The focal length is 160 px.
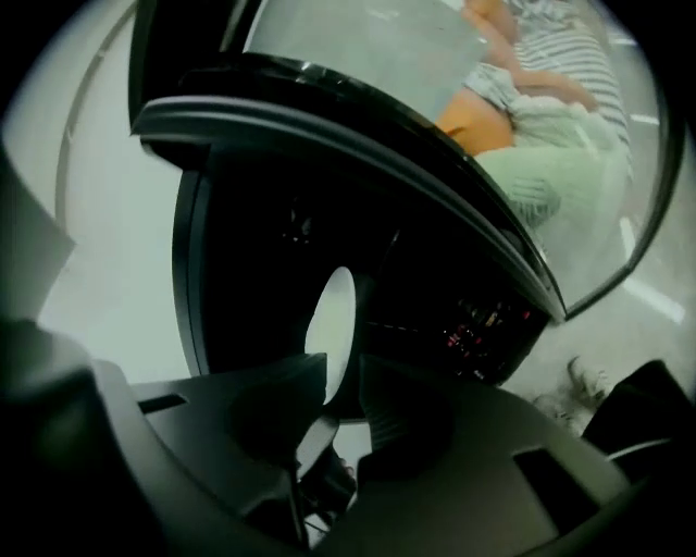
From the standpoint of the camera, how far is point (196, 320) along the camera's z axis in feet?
0.402

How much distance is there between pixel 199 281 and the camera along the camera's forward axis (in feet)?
0.369

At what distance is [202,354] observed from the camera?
138 mm

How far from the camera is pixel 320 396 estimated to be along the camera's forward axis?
8.9 cm

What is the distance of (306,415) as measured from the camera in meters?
0.072

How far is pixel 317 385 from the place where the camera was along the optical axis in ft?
0.285
